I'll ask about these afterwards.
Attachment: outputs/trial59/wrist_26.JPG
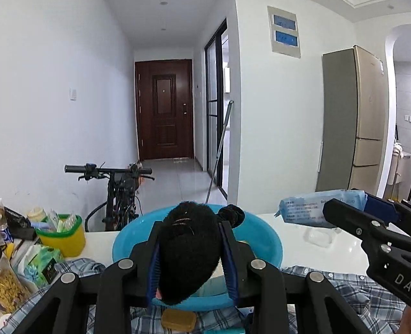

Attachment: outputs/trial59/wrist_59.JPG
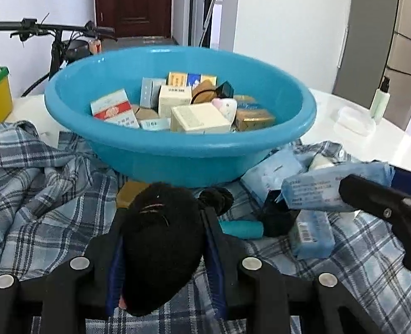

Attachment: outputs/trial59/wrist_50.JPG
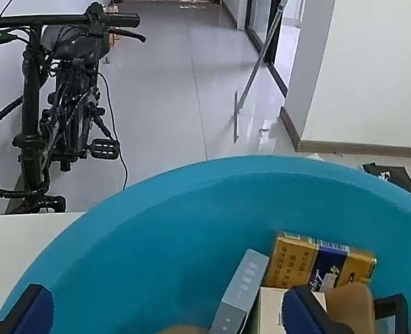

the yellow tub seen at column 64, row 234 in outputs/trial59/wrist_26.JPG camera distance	0.38 metres.
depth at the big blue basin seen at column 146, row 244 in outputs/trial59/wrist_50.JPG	0.22 metres.
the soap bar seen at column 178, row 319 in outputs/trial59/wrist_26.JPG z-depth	0.27 metres.
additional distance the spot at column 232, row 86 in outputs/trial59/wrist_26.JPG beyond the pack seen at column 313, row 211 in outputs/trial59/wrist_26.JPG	1.57 metres.
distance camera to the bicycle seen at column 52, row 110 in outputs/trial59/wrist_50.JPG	0.91 metres.
